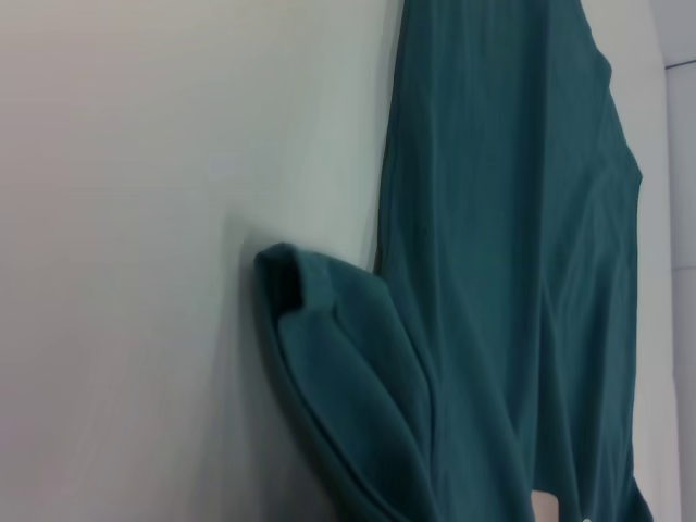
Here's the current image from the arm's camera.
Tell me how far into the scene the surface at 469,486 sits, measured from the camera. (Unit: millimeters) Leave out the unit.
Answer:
288
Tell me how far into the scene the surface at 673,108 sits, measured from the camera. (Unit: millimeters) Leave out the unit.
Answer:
1151
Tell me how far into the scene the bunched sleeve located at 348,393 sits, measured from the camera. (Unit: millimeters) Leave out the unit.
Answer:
215
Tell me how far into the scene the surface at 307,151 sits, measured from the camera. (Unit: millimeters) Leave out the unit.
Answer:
216
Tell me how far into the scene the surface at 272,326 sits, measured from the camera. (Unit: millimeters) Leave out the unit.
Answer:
193
